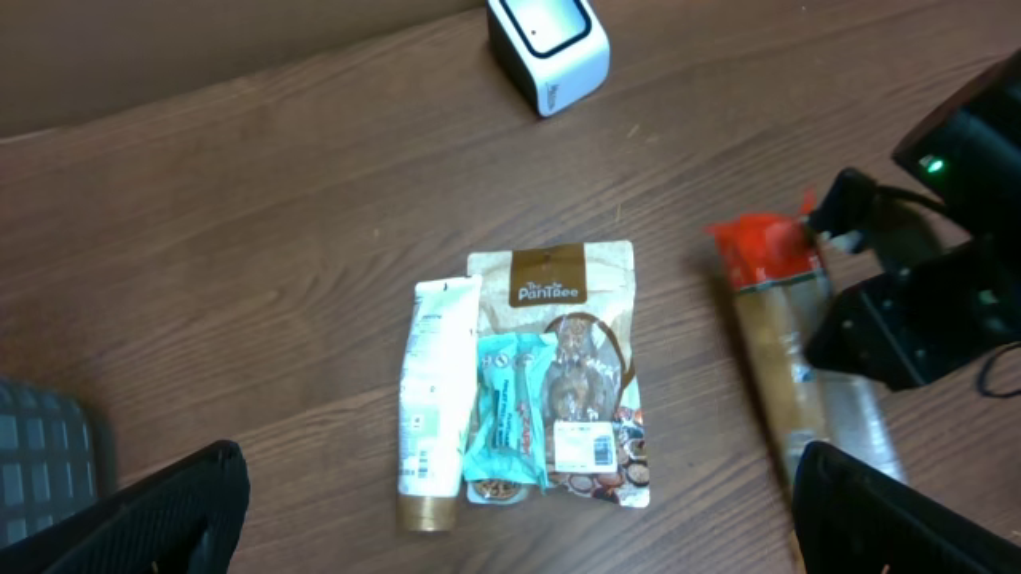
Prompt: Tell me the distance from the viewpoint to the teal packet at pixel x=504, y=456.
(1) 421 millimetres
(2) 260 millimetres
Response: (1)

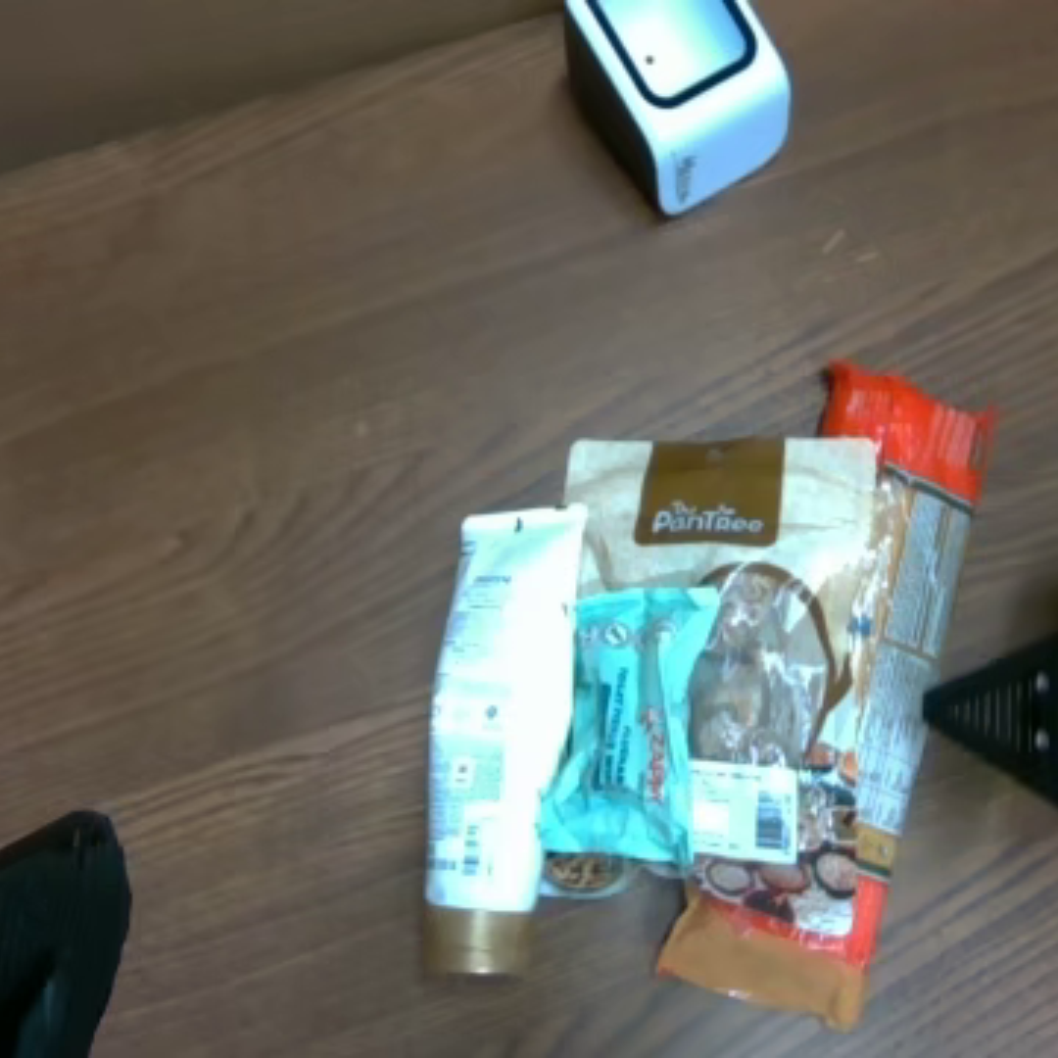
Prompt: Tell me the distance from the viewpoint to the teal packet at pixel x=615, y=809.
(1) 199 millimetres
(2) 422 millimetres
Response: (2)

